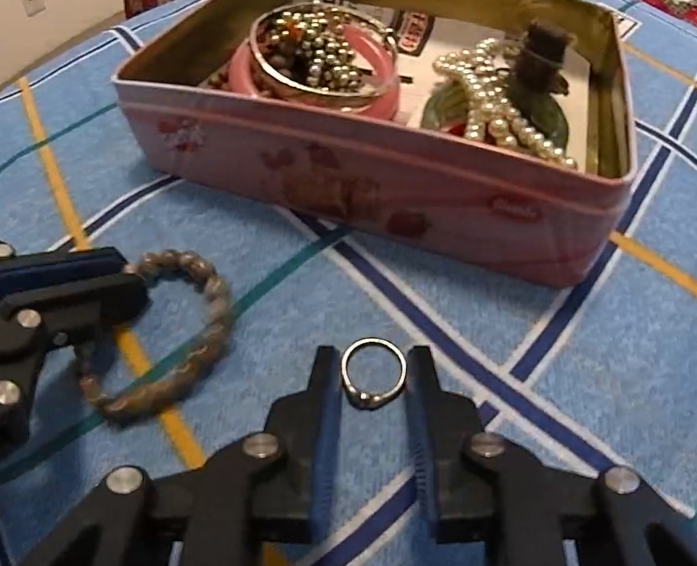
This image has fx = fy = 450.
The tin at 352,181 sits 14 centimeters from the camera.
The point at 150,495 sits 7 centimeters from the camera.
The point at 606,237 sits 12 centimeters from the camera.
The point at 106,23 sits 153 centimeters from the camera.
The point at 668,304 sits 13 centimeters from the camera.
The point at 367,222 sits 15 centimeters from the camera.
